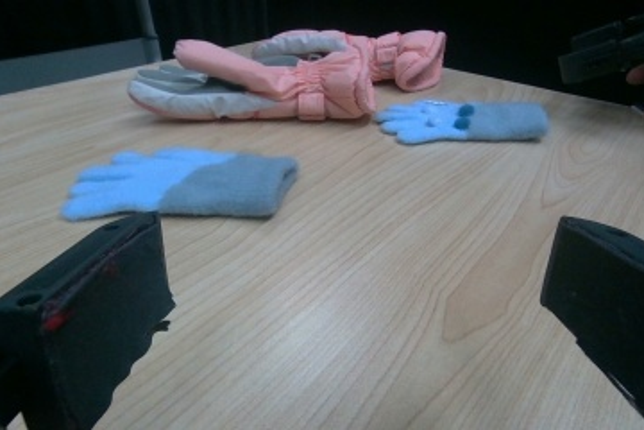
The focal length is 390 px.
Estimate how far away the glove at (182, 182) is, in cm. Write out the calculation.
Real size ≈ 13.7 cm
Edge pixels: (73, 185), (291, 181)
Size in the image = √((291 - 73)² + (185 - 181)²) = 218 px
Depth = focal length · real size / size in the image = 390 · 13.7 / 218 = 24.5 cm
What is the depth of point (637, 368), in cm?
6.8
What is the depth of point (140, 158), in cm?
26.6
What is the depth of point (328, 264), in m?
0.19
